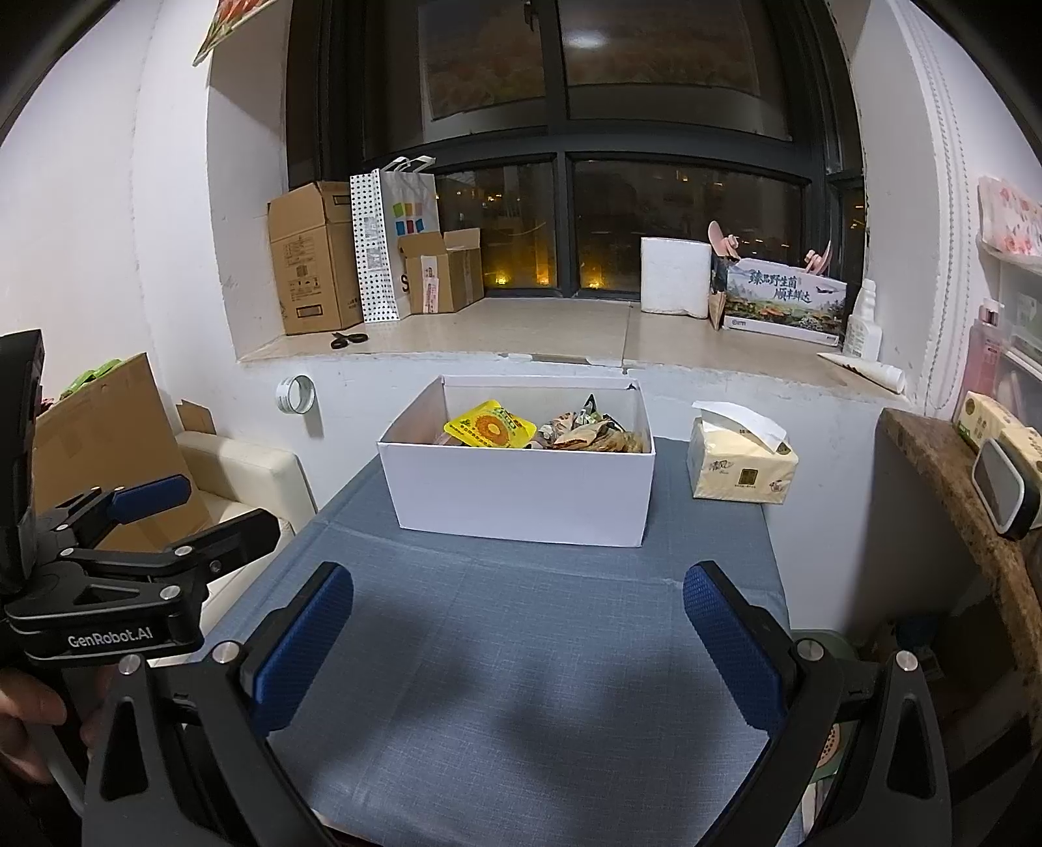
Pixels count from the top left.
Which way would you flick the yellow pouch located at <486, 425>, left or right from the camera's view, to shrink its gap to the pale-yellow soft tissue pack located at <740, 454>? right
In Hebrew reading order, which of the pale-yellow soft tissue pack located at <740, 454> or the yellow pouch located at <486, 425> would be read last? the yellow pouch
